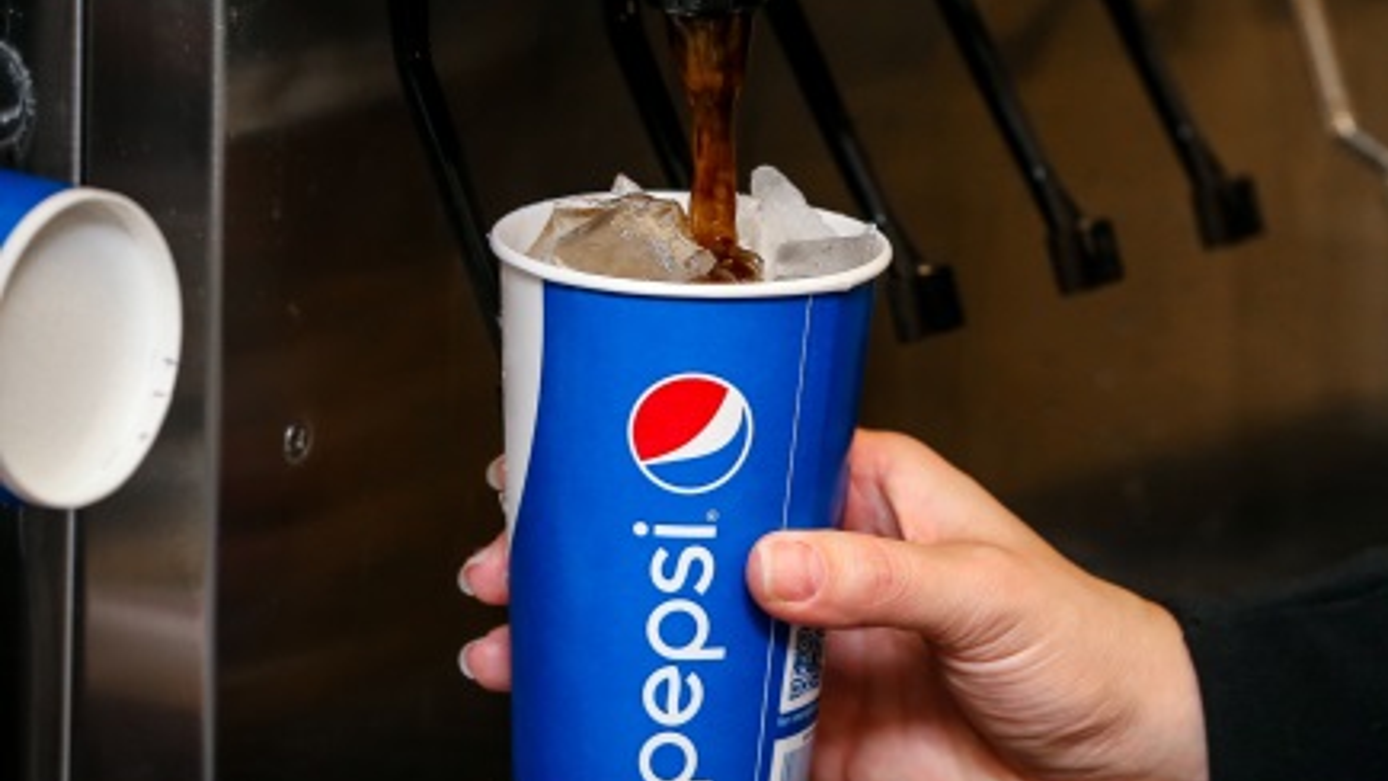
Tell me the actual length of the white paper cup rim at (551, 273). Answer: 8.9 cm
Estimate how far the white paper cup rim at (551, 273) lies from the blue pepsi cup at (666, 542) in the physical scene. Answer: 6.7 cm
